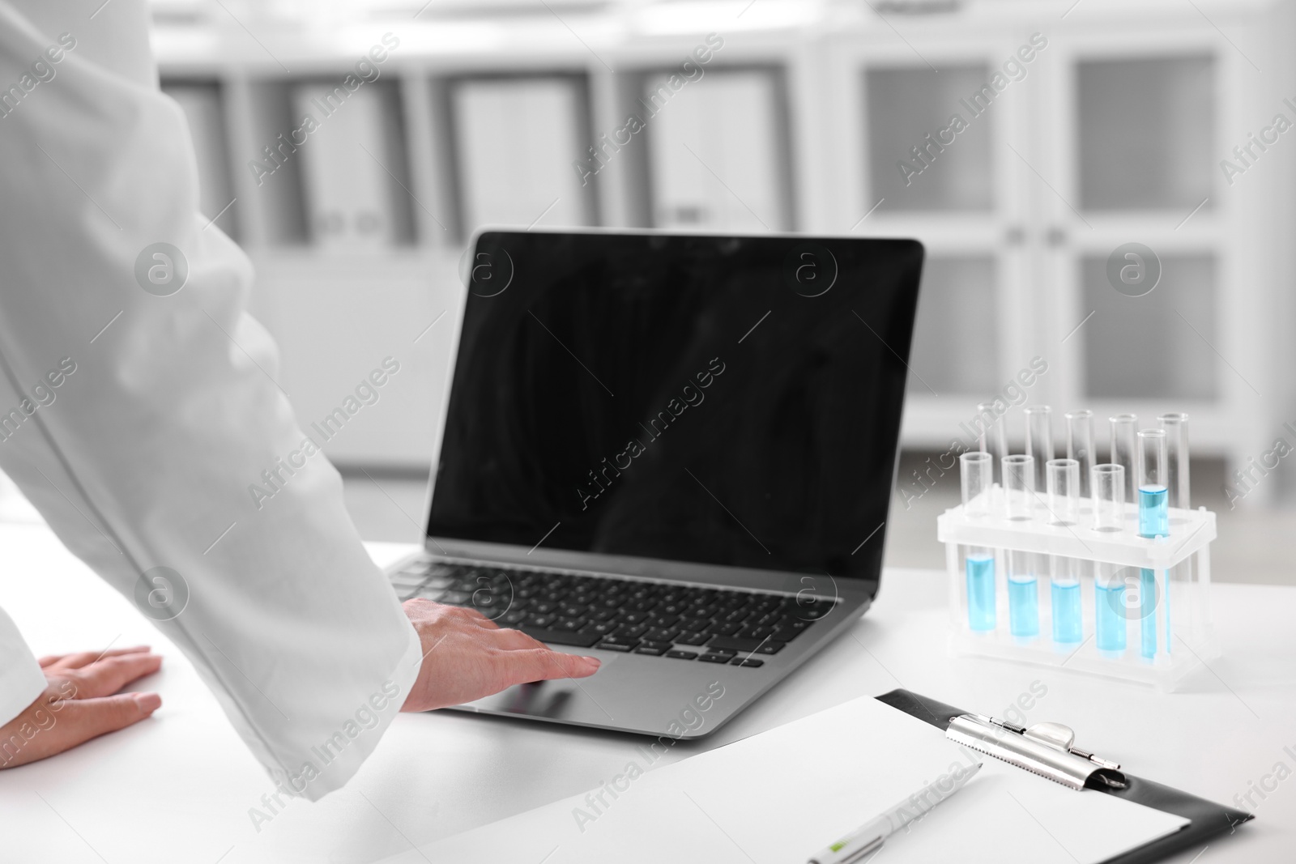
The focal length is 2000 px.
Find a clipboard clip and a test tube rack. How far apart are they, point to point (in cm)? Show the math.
Clipboard clip: at (1036, 751), depth ≈ 105.6 cm
Test tube rack: at (1094, 552), depth ≈ 114.9 cm
Gap across the image ≈ 11.2 cm
Depth gap = 114.9 − 105.6 = 9.3 cm
Distance = √(gap across the image² + depth gap²) = √(11.2² + 9.3²) = 14.6 cm
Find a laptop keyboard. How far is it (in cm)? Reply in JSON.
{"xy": [621, 613], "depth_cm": 127.9}
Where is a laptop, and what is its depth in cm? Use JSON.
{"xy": [669, 460], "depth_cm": 137.2}
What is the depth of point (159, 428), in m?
1.00
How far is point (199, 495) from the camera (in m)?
1.01
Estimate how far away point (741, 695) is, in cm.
114.7
